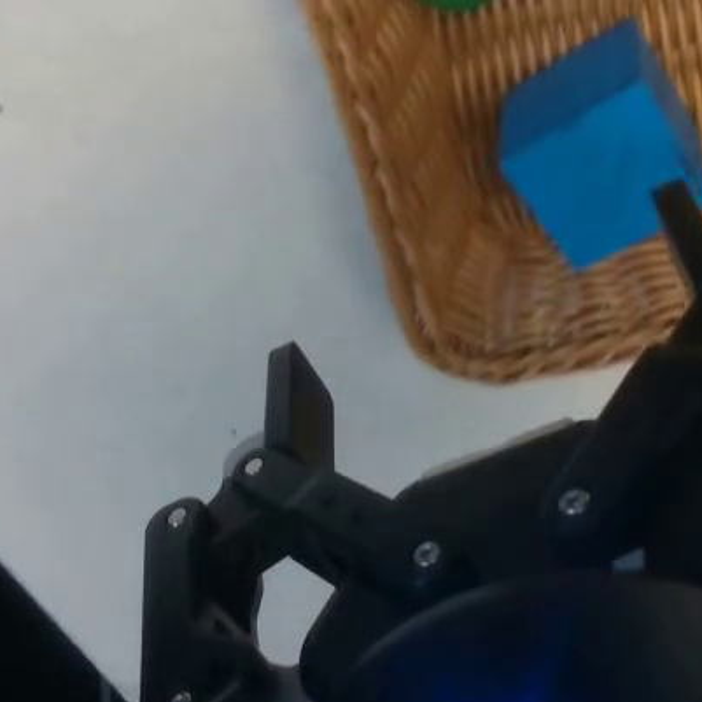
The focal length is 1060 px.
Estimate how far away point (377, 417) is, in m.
0.510
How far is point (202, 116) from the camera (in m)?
0.412
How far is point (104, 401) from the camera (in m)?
0.524
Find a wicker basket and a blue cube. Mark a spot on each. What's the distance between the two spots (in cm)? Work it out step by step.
Wicker basket: pixel (401, 195), depth ~ 35.4 cm
Blue cube: pixel (603, 142), depth ~ 32.6 cm
Gap across the image ~ 6.1 cm
Depth gap = 35.4 - 32.6 = 2.8 cm
Total distance = sqrt(gap across the image**2 + depth gap**2) = sqrt(6.1**2 + 2.8**2) = 6.7 cm
